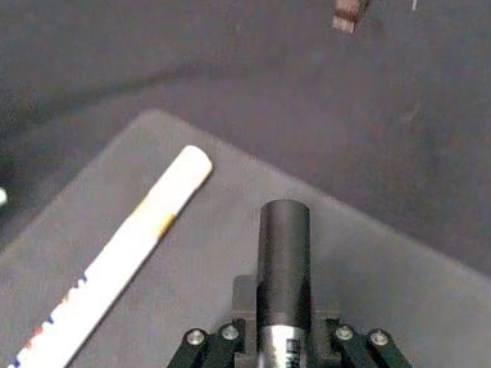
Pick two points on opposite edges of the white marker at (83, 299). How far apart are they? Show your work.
Actual span ≈ 1.5 cm
Endpoints: (72, 290), (102, 314)
Span in the image = √((102 - 72)² + (314 - 290)²) = 38 px
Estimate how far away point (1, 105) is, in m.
0.26
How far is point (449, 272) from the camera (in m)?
0.21
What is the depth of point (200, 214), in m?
0.22
